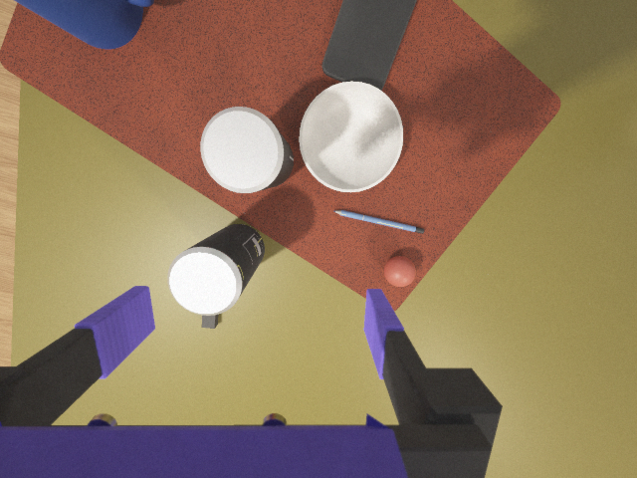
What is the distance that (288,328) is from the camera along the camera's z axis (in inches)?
14.84

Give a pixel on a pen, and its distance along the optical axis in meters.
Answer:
[380, 221], 0.336 meters

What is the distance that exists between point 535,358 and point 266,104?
53.2cm

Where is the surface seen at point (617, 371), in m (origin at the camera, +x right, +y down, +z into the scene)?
(0.469, 0.209, 0.407)

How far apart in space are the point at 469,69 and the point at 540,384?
475 mm

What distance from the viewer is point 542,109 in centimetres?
31.5

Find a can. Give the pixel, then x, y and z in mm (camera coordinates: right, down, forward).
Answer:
[216,270], at (-89, 27, 226)

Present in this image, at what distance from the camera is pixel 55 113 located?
0.305 meters

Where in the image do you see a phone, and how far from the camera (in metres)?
(366, 40), 0.287 metres

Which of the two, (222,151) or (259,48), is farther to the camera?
(259,48)

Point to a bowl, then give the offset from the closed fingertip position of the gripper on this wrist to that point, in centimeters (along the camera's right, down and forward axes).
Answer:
[350,136], offset (6.7, -15.7, 19.0)

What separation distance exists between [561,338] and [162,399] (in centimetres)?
61.6

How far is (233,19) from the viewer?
0.287m

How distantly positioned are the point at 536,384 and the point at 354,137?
47.3 cm

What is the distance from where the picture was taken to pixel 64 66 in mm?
294

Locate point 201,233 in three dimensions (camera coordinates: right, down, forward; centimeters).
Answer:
(-15.4, -0.7, 34.2)

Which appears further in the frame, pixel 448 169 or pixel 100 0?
pixel 448 169

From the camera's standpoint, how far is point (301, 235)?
0.345 m

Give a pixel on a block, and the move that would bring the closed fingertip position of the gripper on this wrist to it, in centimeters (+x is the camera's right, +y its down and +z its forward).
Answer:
[210, 321], offset (-12.1, 8.0, 23.4)

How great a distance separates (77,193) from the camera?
0.327 m

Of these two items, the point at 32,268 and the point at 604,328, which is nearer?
the point at 32,268

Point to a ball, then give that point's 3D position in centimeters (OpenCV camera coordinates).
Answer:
(399, 271), at (10.0, 4.0, 32.0)

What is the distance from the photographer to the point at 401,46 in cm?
29.6
